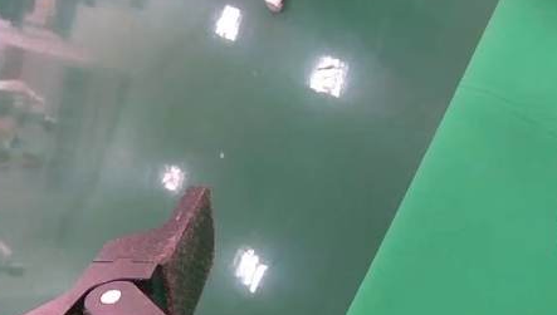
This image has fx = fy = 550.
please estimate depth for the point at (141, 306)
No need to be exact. 4 in
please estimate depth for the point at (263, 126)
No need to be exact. 62 in
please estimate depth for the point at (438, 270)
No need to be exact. 14 in
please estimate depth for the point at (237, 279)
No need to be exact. 62 in
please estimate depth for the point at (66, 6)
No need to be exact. 107 in
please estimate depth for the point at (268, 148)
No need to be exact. 61 in
